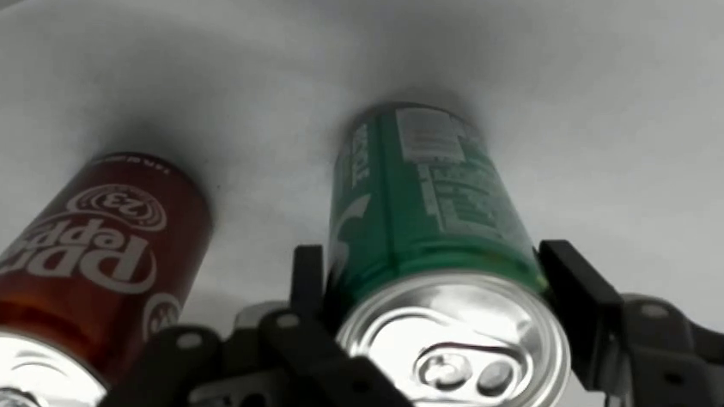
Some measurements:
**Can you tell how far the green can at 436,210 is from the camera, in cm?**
Approximately 15.0 centimeters.

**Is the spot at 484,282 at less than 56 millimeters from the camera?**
No.

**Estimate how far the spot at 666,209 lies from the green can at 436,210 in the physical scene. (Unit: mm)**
Approximately 129 millimeters.

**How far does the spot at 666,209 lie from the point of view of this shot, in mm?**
Approximately 239 millimeters.

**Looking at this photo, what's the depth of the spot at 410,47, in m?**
Approximately 0.213 meters.

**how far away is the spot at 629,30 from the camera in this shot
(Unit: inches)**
Approximately 8.3 inches.

